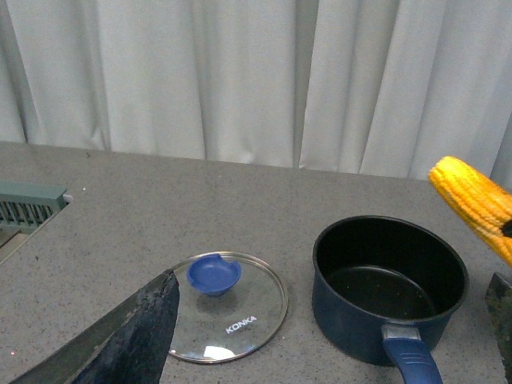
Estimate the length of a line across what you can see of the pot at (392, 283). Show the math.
Actual size: about 13.5 cm
Opposite edges: (315, 318), (444, 327)
Size in pixels = sqrt((444 - 315)^2 + (327 - 318)^2) = 129 px
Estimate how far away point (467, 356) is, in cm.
40.4
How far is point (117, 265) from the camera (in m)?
0.492
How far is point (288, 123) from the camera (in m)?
0.703
